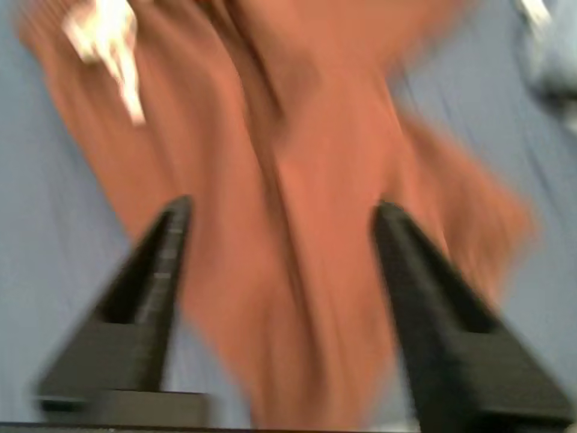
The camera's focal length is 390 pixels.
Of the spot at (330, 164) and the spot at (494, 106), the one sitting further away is the spot at (494, 106).
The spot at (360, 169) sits 30.8 centimetres from the camera.
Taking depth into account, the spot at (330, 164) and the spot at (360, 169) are 2.5 centimetres apart.
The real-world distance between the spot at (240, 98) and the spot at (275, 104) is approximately 3.2 centimetres.
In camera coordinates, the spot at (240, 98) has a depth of 28.6 centimetres.
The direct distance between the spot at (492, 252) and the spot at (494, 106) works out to 15.4 centimetres.
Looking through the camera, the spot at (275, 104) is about 30.6 centimetres away.
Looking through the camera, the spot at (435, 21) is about 38.0 centimetres away.
